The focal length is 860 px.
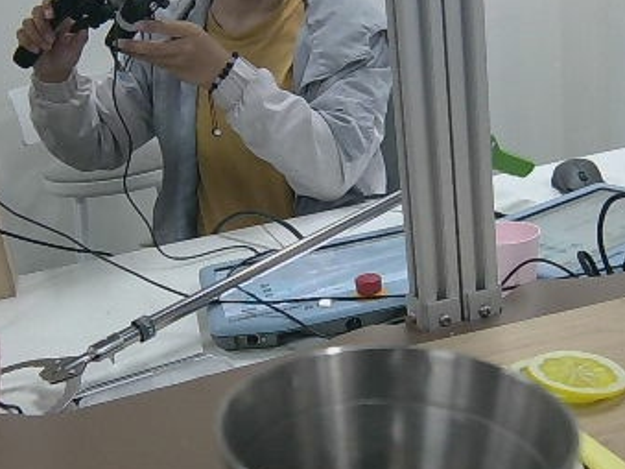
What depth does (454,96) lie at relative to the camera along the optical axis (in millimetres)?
595

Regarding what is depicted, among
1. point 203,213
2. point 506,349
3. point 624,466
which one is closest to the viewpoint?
point 624,466

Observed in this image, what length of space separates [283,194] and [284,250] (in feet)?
1.156

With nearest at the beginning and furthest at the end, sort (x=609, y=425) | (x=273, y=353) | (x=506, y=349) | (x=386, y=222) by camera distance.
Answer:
1. (x=609, y=425)
2. (x=506, y=349)
3. (x=273, y=353)
4. (x=386, y=222)

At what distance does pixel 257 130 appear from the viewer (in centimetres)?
119.8

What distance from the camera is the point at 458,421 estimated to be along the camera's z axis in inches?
5.01

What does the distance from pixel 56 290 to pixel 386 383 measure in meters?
1.082

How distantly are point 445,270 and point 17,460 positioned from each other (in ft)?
1.047

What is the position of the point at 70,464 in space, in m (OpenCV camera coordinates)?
(-0.150, 0.142, 0.530)

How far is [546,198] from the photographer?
1.270 m

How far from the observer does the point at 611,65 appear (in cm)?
269.3

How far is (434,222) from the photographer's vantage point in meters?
0.618

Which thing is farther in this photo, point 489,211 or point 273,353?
point 273,353

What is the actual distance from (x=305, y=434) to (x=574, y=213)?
104.7cm

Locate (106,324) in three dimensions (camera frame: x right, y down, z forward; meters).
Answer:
(-0.244, 0.106, 1.013)

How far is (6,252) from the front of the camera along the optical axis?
1.148 m

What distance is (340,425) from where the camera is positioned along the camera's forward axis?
0.131 meters

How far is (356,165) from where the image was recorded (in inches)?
51.08

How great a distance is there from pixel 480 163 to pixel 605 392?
19.5 centimetres

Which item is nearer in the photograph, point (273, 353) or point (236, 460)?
point (236, 460)

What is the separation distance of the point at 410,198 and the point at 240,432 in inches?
19.85

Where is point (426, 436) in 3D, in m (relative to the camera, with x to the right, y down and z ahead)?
(0.017, 0.031, 0.129)
